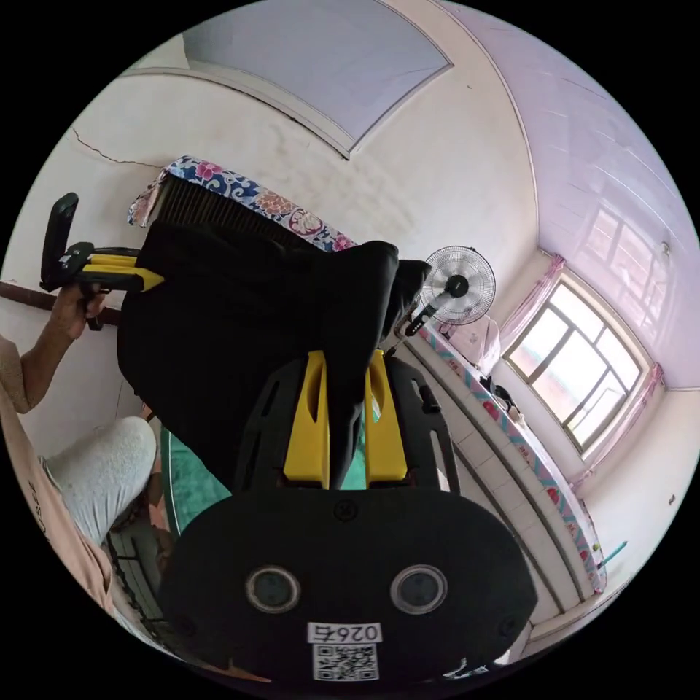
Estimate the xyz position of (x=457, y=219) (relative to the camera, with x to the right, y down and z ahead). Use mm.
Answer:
(877, -1108, 1341)

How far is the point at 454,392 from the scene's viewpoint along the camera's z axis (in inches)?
56.16

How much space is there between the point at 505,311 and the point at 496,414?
242.4cm

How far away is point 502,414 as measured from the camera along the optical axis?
1160 millimetres

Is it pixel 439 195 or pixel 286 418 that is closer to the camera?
pixel 286 418

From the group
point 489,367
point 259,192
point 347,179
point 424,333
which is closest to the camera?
point 259,192

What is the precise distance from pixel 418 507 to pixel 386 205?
4.540ft

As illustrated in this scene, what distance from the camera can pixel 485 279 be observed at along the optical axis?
39.38 inches

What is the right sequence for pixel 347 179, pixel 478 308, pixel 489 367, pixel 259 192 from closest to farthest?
1. pixel 259 192
2. pixel 347 179
3. pixel 478 308
4. pixel 489 367

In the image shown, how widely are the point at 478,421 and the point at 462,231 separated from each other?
157.7 centimetres

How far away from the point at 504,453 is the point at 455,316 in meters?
1.03

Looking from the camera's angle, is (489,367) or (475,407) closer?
(475,407)

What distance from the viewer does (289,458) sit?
0.06 m

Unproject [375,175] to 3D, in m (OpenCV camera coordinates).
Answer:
(0.132, -0.981, 0.873)

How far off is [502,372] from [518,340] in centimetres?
64.3

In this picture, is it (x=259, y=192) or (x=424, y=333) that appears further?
(x=424, y=333)

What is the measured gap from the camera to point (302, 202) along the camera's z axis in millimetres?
843

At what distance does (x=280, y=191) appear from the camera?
75.2 centimetres

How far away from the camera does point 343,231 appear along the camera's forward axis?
1.06m

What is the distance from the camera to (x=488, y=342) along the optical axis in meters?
2.21

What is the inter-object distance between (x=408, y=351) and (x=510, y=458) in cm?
117.8

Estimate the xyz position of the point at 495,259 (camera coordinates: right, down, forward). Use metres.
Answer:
(1.790, -1.172, 2.011)

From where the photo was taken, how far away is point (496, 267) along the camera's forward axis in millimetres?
2132
